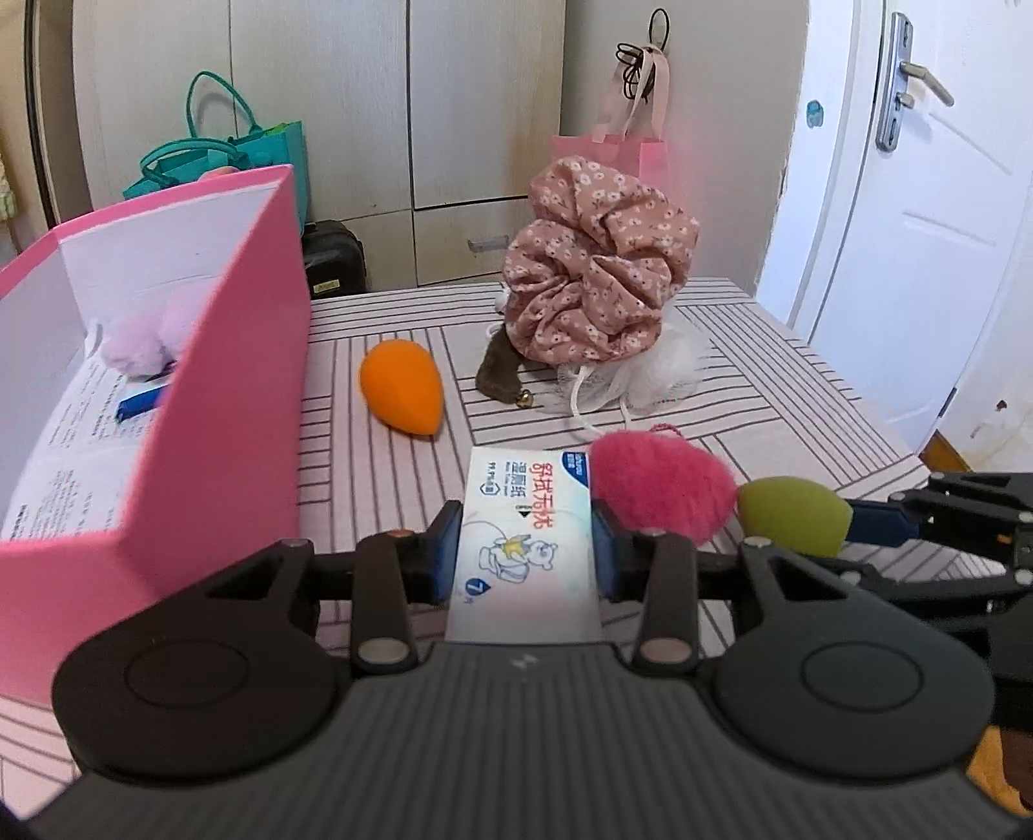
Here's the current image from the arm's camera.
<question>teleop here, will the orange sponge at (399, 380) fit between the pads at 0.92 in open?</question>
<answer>no</answer>
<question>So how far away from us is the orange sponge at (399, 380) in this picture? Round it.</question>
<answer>~9 in</answer>
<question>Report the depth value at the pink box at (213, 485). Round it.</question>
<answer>~4 in</answer>
